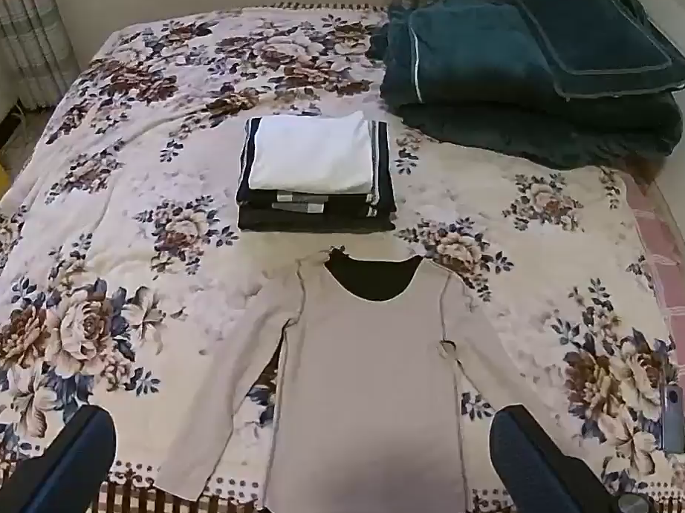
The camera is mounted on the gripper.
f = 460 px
<question>The small white garment at <302, 153> — how wide is it in reality? Roughly is fine.</question>
<answer>~21 centimeters</answer>
<question>what depth is the small white garment at <302, 153> at
Roughly is fine.</question>
<answer>~79 centimeters</answer>
<question>The floral blanket at <108, 274> is how far from the camera? Roughly is fine.</question>
<answer>~82 centimeters</answer>
